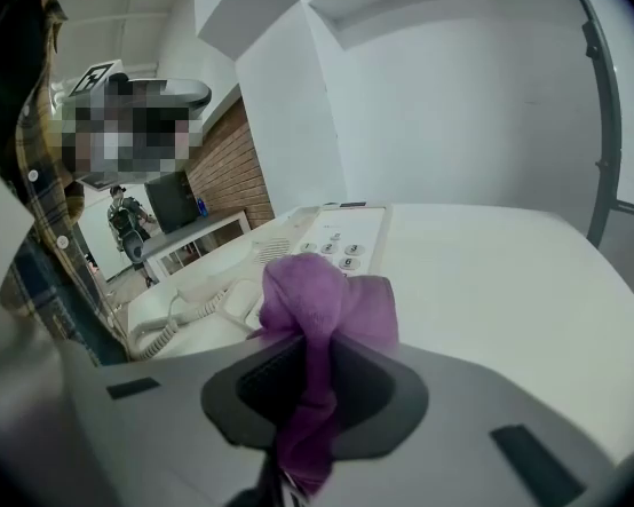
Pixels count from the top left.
the surface at (244, 183) distance to camera (meters): 1.200
measured depth of the surface at (243, 222) (meters): 1.394
spatial distance the surface at (366, 118) to the surface at (243, 222) (meters): 1.273
lens-to-surface at (343, 86) distance (meters): 0.359
front-most of the surface at (412, 274), the surface at (366, 118): surface at (412, 274)
lens-to-surface at (331, 94) distance (meters): 0.387
Euclidean the surface at (412, 274)–the surface at (244, 183) (meters): 1.325
